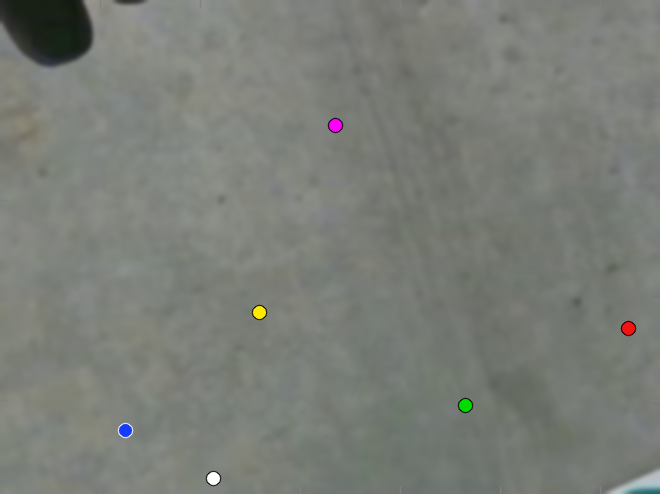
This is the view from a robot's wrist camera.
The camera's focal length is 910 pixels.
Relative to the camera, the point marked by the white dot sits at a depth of 66.4 centimetres.
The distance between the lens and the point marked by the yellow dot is 66.8 centimetres.
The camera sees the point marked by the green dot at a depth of 69.2 centimetres.
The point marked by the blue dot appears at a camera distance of 65.4 centimetres.
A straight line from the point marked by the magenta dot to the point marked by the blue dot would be 26.7 centimetres long.
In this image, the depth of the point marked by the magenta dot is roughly 67.6 centimetres.
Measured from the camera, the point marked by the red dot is 71.3 centimetres away.
